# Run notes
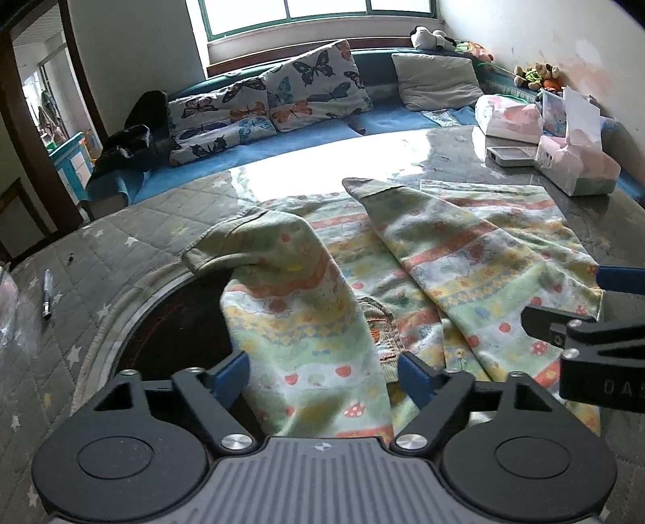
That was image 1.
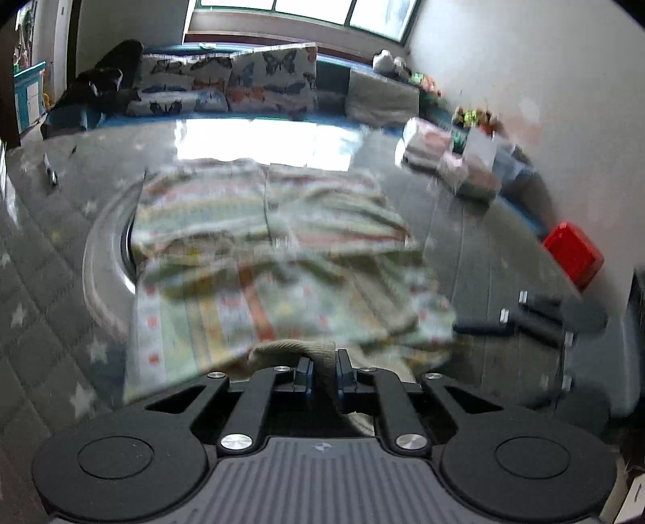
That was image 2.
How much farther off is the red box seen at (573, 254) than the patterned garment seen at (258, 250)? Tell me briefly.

Around 82.3cm, I think.

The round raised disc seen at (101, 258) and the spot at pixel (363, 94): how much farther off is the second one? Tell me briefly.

Close to 157.1cm.

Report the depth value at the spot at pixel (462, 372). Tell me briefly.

About 25.7cm.

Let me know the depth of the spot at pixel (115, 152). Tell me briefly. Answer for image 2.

36.8cm from the camera.

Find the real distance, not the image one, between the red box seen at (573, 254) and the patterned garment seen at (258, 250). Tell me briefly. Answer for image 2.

Just about 154.1cm.

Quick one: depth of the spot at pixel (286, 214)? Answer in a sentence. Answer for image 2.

I'd estimate 35.0cm.

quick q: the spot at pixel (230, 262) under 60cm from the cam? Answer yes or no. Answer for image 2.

Yes

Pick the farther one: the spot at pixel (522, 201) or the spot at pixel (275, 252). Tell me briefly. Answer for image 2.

the spot at pixel (522, 201)

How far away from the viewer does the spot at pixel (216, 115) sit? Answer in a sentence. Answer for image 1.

The spot at pixel (216, 115) sits about 141.5cm away.

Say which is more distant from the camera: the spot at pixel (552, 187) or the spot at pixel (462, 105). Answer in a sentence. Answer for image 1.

That's the spot at pixel (462, 105).

